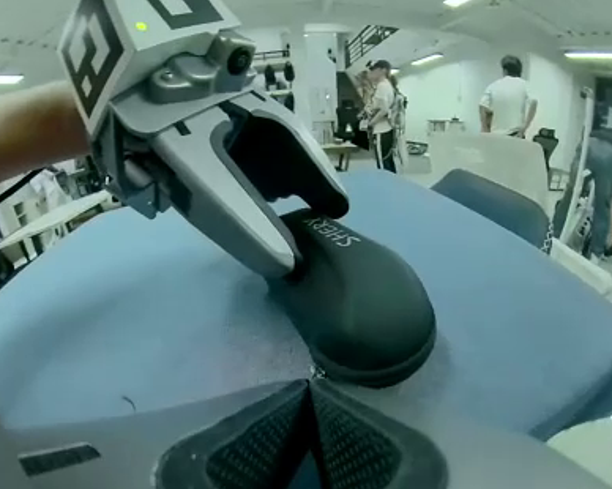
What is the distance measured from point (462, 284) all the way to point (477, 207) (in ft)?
0.940

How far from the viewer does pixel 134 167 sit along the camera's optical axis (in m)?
0.123

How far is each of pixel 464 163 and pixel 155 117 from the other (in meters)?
0.802

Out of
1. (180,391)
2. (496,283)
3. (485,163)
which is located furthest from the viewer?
(485,163)

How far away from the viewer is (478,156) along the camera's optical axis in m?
0.636

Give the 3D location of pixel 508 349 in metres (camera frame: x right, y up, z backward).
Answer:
(0.123, -0.062, -0.108)

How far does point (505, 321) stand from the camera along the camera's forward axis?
127 mm

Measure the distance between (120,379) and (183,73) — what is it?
0.197 meters

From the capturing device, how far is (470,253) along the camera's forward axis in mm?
208

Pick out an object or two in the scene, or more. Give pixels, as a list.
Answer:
- case (357, 300)

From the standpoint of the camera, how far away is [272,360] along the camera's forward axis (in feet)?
0.428

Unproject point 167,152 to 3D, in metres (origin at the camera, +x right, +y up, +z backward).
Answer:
(-0.071, 0.049, -0.111)

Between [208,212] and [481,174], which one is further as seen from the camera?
[481,174]

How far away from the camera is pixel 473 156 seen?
0.638m

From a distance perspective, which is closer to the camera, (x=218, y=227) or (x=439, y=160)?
(x=218, y=227)

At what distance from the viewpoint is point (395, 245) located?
0.789 feet

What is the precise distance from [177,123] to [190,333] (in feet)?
0.456

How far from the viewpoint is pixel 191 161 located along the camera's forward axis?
11.4 cm
